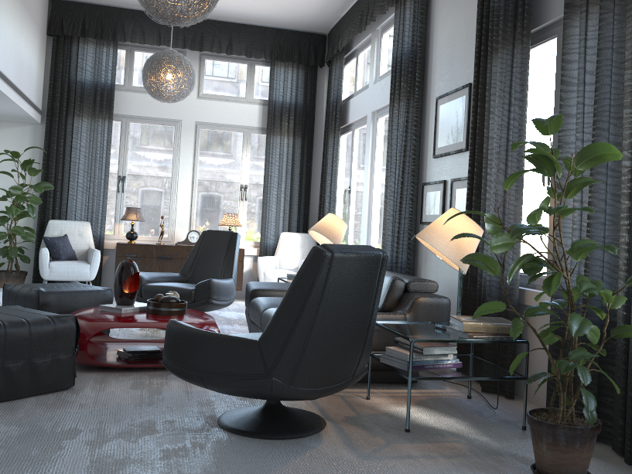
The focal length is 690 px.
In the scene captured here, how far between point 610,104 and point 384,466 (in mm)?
1846

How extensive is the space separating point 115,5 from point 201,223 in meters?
2.69

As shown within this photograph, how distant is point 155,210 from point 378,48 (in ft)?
10.7

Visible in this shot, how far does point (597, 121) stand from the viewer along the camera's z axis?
3.04m

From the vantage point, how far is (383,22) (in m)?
6.60

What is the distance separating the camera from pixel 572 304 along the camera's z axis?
2.52 m

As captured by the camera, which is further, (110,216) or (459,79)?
(110,216)

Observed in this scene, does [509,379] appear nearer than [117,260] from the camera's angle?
Yes

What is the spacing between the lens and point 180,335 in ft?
9.52

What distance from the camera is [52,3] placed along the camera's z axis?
7682 mm

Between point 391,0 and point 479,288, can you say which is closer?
point 479,288

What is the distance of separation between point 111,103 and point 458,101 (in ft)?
15.0

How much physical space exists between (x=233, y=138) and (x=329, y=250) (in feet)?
19.5

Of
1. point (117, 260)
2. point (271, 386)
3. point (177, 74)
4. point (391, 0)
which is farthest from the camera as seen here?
point (117, 260)

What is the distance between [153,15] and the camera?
400cm

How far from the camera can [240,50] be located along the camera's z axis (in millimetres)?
8115

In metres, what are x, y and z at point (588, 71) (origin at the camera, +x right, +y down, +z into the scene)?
(1.28, -0.78, 3.16)

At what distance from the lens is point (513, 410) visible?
3523 millimetres

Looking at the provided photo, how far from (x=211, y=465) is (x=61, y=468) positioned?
51 centimetres

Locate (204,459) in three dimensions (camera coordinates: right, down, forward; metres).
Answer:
(-0.41, 0.82, 2.57)

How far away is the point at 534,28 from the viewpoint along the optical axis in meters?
3.84

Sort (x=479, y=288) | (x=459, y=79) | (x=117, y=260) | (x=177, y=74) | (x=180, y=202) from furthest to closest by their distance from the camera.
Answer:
(x=180, y=202) > (x=117, y=260) > (x=177, y=74) > (x=459, y=79) > (x=479, y=288)

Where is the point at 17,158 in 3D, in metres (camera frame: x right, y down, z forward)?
(-3.08, -0.82, 7.17)
